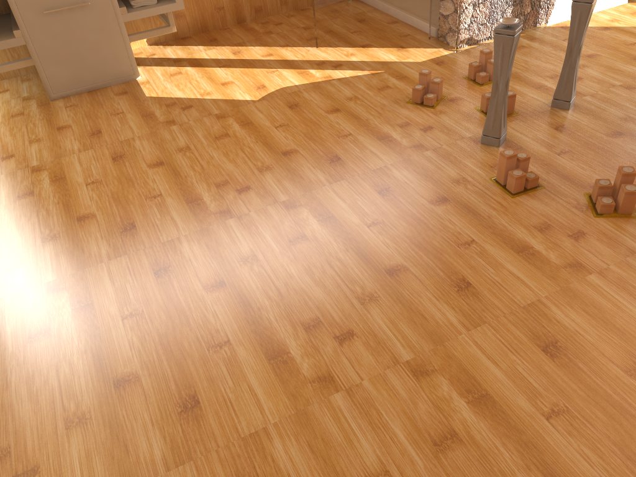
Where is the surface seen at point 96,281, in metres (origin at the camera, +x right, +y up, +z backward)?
(-0.71, -0.14, -1.77)

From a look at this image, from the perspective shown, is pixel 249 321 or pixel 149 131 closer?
pixel 249 321

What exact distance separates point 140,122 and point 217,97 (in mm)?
397

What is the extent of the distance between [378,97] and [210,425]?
1791mm

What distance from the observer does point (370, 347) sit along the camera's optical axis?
1474 millimetres

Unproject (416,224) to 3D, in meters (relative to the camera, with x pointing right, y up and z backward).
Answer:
(0.33, 0.05, -1.86)

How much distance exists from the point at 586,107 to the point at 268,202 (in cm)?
144

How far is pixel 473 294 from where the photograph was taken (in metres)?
1.59

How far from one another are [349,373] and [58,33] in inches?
92.8

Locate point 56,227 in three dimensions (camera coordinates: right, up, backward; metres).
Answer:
(-0.96, 0.04, -2.02)

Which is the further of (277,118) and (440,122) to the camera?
(277,118)

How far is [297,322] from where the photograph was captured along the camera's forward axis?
1.56m

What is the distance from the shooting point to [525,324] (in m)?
1.49

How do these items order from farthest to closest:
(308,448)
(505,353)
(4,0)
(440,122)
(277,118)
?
1. (4,0)
2. (277,118)
3. (440,122)
4. (505,353)
5. (308,448)

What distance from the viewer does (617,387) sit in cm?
132

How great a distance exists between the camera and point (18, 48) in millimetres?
3144

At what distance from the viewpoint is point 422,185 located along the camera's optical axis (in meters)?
2.03

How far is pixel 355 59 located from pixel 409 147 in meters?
0.97

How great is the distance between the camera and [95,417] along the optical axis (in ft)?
4.52

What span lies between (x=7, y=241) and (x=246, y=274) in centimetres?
93

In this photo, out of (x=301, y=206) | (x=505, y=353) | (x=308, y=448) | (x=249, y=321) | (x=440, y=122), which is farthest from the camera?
(x=440, y=122)

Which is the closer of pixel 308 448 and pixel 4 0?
pixel 308 448

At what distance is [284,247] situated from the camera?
1822mm
